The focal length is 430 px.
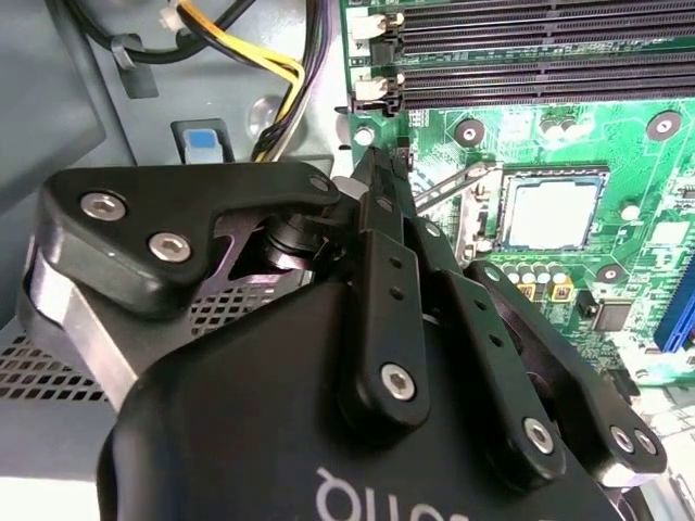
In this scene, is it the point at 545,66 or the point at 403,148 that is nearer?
the point at 545,66

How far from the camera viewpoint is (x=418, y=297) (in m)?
0.09

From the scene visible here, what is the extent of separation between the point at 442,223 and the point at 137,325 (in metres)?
0.16

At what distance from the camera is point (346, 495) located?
5.7 centimetres

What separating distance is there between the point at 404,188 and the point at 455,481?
0.348 ft

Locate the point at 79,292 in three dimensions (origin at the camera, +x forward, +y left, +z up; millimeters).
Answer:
(70, 44, -6)

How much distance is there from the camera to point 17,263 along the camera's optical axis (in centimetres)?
14.5

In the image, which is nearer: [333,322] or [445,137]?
[333,322]

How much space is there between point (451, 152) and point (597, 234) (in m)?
0.08

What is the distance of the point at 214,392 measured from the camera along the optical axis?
60 mm

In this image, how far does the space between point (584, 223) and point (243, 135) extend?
0.524 feet

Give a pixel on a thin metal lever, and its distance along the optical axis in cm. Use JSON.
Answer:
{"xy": [454, 186], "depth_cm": 19.2}

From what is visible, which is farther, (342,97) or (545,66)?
(342,97)

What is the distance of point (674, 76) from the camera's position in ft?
0.50

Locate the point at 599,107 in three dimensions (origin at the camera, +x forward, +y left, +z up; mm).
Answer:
(167, -100, 59)

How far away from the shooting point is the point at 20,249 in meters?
0.15

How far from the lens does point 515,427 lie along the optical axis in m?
0.07

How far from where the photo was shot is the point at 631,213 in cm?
18.9
